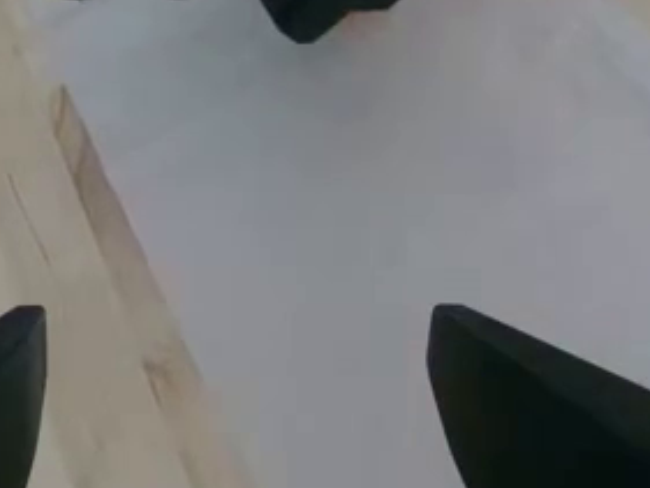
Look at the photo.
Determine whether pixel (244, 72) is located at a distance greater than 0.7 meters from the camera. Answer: No.
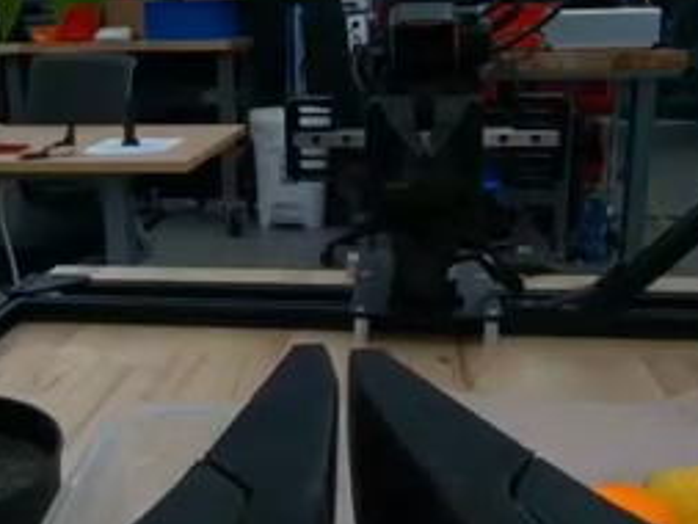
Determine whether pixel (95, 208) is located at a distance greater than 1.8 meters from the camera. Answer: Yes.
